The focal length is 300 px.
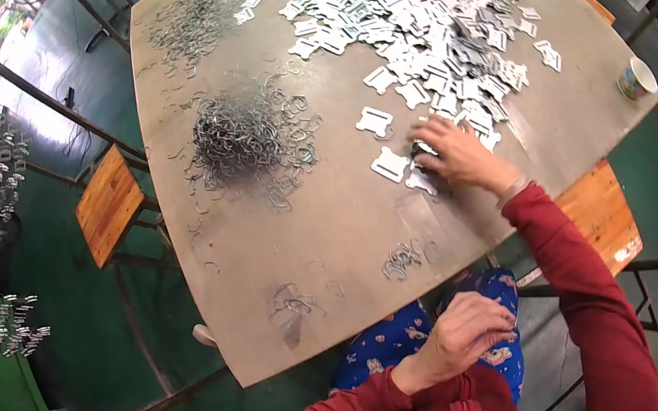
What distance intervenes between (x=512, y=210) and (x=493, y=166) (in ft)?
0.209

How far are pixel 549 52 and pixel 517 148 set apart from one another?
280 millimetres

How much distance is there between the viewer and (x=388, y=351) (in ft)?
1.635

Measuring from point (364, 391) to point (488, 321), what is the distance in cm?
17.5

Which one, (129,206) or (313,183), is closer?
(313,183)

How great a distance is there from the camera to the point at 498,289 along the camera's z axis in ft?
2.035

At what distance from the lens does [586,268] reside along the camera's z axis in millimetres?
232

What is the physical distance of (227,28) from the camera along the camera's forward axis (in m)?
0.600

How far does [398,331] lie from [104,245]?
0.842 m

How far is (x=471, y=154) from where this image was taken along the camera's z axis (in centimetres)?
36.1

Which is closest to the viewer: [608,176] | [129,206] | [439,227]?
[439,227]

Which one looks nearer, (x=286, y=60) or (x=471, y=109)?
(x=471, y=109)

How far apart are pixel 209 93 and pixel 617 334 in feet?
2.419

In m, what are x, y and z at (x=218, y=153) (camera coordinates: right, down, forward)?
(-0.181, -0.083, 0.464)

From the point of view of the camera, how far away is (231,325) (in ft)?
1.471

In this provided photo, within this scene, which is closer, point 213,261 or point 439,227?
point 439,227

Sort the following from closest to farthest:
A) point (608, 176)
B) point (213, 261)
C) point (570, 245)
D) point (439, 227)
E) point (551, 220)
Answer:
point (570, 245) < point (551, 220) < point (439, 227) < point (213, 261) < point (608, 176)

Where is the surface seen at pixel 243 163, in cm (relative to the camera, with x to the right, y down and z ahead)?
(-14.2, -6.9, 48.5)

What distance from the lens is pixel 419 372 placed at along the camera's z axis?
0.306m

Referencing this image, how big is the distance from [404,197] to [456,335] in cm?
23.4

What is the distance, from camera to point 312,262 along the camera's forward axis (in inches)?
17.80

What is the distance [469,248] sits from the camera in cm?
41.9

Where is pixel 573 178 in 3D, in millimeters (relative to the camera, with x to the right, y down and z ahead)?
(429, -51, 406)
